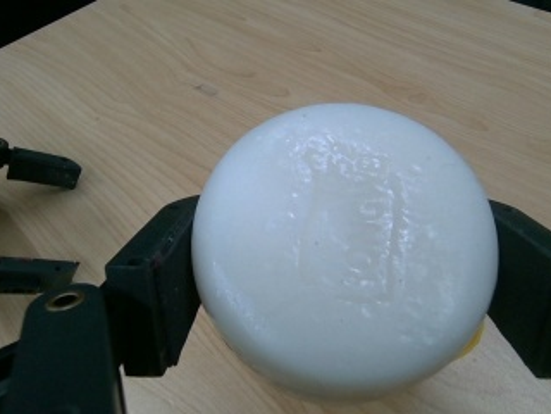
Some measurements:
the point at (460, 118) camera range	27.1 centimetres
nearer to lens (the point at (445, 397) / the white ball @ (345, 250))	The white ball @ (345, 250)
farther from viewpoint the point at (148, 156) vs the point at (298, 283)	The point at (148, 156)
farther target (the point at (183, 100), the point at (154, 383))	The point at (183, 100)
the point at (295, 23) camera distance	36.7 centimetres
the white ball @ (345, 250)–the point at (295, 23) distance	35.1 centimetres
